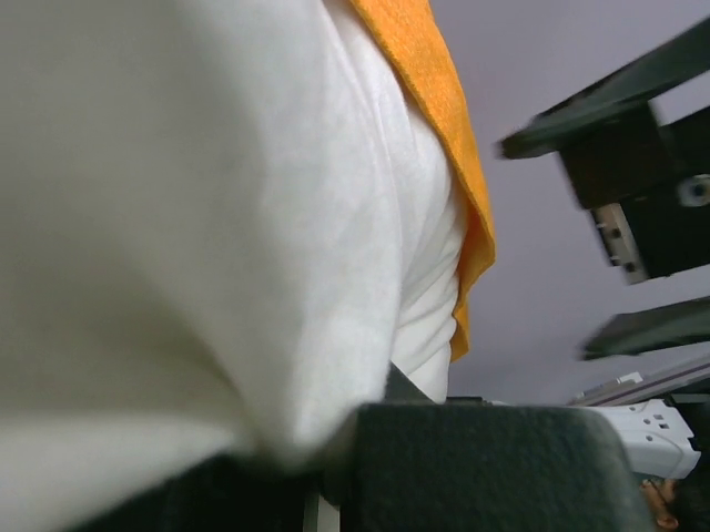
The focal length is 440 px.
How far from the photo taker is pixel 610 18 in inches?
20.68

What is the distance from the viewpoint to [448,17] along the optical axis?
570 millimetres

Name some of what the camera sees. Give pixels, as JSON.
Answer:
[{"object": "pillowcase", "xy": [449, 144]}, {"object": "pillow", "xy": [200, 200]}]

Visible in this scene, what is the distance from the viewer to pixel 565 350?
73.4 centimetres

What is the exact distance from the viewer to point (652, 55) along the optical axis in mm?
193

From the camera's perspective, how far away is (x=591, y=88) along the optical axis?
0.646 feet

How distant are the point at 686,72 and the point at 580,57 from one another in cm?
43.5

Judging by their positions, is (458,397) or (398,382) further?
(458,397)

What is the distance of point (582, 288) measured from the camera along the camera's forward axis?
68.4cm

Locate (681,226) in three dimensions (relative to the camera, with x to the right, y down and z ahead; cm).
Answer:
(16.2, -2.3, 21.6)

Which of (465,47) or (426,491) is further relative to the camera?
(465,47)

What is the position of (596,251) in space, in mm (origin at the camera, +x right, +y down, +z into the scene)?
(358, -32, 651)

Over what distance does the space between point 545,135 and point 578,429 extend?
187mm

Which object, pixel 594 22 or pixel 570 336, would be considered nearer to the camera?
pixel 594 22

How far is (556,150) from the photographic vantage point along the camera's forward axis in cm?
23.4

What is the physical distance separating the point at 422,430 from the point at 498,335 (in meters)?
0.746

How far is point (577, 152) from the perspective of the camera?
0.764ft
